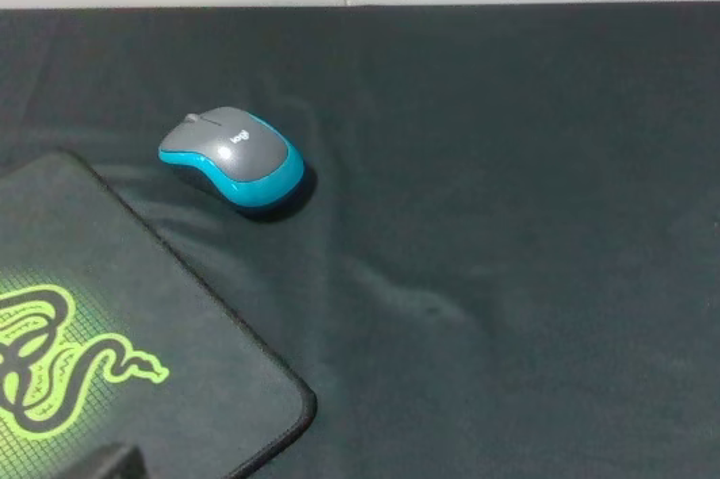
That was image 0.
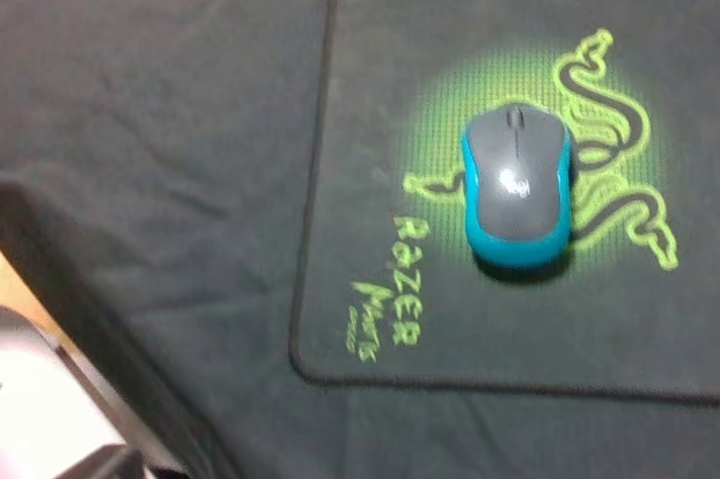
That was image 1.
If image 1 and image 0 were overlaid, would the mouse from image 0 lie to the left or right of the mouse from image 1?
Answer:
Left.
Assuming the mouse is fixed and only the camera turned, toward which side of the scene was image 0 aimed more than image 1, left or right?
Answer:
Right.
